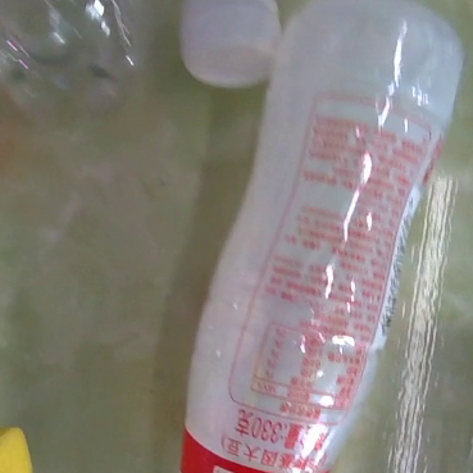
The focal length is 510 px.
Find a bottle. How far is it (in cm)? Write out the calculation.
Location: (298, 310)
Edges: (219, 265), (391, 315)
Span in pixels = √((391 − 219)² + (315 − 265)²) = 179 px
Physical span ≈ 5.0 cm
Distance from the camera = focal length × physical span / span in pixels = 510 × 5.0 / 179 = 14.2 cm
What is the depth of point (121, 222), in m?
0.19
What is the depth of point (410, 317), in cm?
18.5
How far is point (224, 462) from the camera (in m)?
0.14
